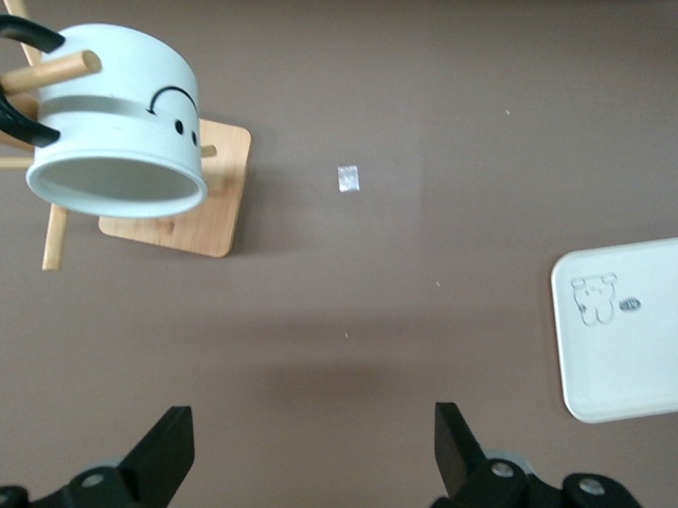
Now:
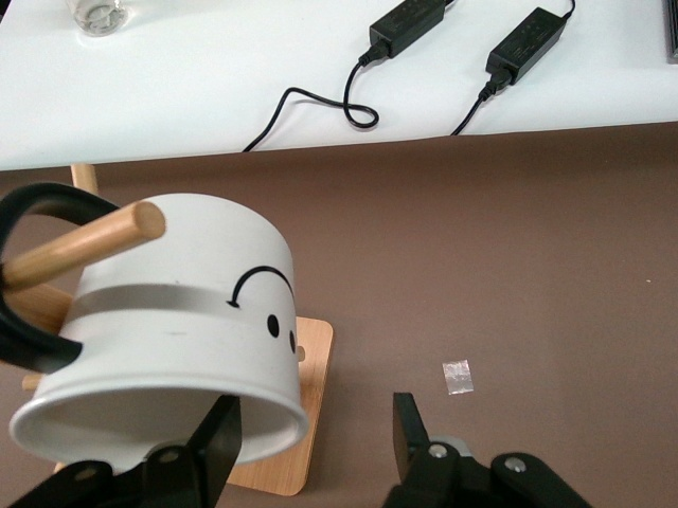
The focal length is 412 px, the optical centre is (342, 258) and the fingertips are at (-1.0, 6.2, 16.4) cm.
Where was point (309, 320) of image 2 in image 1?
[231, 127]
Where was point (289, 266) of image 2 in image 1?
[193, 86]
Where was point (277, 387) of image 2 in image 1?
[182, 163]
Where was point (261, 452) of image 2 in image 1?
[179, 207]
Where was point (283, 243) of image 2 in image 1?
[187, 69]
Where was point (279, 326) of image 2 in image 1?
[183, 127]
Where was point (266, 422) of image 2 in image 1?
[181, 188]
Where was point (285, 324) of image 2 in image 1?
[188, 126]
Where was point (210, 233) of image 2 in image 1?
[130, 60]
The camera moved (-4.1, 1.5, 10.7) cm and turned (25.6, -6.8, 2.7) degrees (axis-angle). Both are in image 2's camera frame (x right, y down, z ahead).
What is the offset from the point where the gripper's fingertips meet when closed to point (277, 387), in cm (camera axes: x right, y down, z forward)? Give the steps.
Same point in image 1: (182, 163)
Lens distortion: too large to triangulate
Estimated depth ≈ 13.7 cm
Right of the camera = (x − centre x) × depth ÷ focal length = (277 − 342) × 13.7 ÷ 412 = -2.2 cm
Down from the camera = (y − centre y) × depth ÷ focal length = (387 − 258) × 13.7 ÷ 412 = 4.3 cm
From the fingertips = (right, down, depth) − fingertips = (-2.2, 4.3, 13.7) − (-1.0, 6.2, 16.4) = (-1.2, -1.9, -2.7) cm
Is that point where the fingertips would close? no
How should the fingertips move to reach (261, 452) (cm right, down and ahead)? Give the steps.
Same point in image 1: (179, 207)
Lens distortion: small
With the camera's turn undone = (179, 207) rotated by (-25.6, 6.8, -2.7) degrees = (230, 402)
Shift in y = 402 − 452 = -50 px
Pixels from centre = 402 − 258 = 144 px
Depth = (focal length × move down − pixels from centre × move ahead) ÷ shift = (412 × 1.5 − 144 × 10.7) ÷ (-50) = (618 − 1540.8) ÷ (-50) = -922.8 ÷ (-50) = 18.5 cm
Right of the camera = (x − centre x) × depth ÷ focal length = (261 − 342) × 18.5 ÷ 412 = -3.6 cm
Down from the camera = (y − centre y) × depth ÷ focal length = (452 − 258) × 18.5 ÷ 412 = 8.7 cm
From the fingertips = (right, down, depth) − fingertips = (-3.6, 8.7, 18.5) − (-1.0, 6.2, 16.4) = (-2.6, 2.5, 2.1) cm
Is that point where the fingertips would close? no
